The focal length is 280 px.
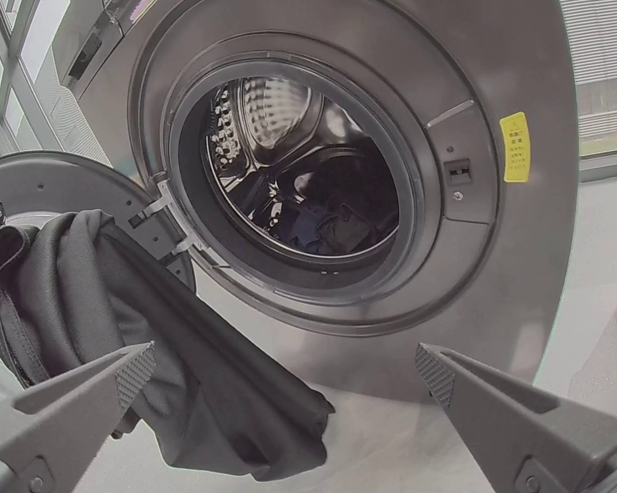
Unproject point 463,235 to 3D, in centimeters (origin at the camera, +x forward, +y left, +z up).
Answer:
(24.7, -14.3, 0.7)

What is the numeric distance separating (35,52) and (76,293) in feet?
8.14

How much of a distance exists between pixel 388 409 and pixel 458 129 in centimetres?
52.5

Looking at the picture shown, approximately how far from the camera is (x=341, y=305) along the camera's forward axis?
1.279 ft

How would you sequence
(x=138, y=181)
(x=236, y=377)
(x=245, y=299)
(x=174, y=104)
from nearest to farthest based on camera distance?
(x=236, y=377), (x=174, y=104), (x=138, y=181), (x=245, y=299)

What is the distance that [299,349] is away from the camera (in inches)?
20.97

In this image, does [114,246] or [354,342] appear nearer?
[114,246]

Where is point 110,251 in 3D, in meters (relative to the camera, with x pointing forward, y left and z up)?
(0.193, 0.156, -0.008)

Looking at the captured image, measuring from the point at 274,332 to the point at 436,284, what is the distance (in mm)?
325

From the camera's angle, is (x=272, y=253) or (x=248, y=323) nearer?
(x=272, y=253)

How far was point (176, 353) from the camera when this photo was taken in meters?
0.22

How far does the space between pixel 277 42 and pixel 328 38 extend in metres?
0.04

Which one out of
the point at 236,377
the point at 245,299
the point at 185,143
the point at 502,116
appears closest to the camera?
the point at 502,116

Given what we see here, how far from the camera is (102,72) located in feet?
0.88

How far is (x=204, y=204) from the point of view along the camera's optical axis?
1.300 feet

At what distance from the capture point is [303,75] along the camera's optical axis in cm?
20.3

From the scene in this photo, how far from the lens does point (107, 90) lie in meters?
0.29

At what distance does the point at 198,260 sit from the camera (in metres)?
0.47

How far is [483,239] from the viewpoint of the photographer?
9.39 inches

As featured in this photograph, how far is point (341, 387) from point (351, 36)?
0.61 m

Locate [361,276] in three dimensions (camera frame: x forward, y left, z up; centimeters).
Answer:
(36.7, -6.9, -3.9)

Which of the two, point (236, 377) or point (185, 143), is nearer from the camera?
point (236, 377)

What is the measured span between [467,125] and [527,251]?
0.425 ft
